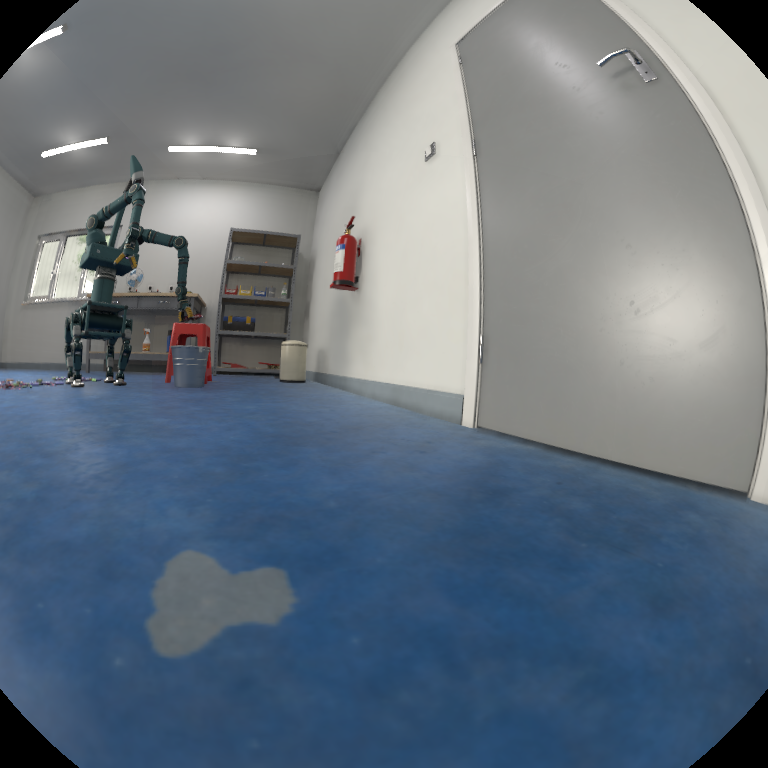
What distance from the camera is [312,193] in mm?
3689

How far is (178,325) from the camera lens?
181.2 cm

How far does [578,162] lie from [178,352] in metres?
2.074

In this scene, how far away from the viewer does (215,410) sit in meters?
0.913

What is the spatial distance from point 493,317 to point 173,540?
901 millimetres

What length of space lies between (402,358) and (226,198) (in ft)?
12.602

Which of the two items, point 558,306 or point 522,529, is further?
point 558,306

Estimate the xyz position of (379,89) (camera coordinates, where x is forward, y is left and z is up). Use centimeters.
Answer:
(176.6, 4.2, 273.1)

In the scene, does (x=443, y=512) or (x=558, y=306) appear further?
(x=558, y=306)

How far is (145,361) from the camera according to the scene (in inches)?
115.62

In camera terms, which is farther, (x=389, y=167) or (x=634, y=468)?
(x=389, y=167)

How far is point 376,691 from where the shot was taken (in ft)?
0.321

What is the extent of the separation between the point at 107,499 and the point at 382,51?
3.056m

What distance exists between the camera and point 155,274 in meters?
2.881

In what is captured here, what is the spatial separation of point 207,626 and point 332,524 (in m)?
0.183

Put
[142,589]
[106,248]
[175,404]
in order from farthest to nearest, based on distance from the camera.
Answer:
[106,248] > [175,404] > [142,589]

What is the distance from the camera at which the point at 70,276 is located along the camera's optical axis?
321.2cm

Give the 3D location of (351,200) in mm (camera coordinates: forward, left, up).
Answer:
(2205, 281, 1585)

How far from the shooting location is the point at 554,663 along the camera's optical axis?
0.101 metres

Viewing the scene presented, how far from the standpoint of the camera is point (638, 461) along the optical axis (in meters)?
0.429

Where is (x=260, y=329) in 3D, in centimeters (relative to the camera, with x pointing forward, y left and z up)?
(359.5, 161.7, 71.4)

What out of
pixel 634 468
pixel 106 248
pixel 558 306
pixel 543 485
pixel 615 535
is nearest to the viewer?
pixel 615 535

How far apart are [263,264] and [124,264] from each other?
2000mm
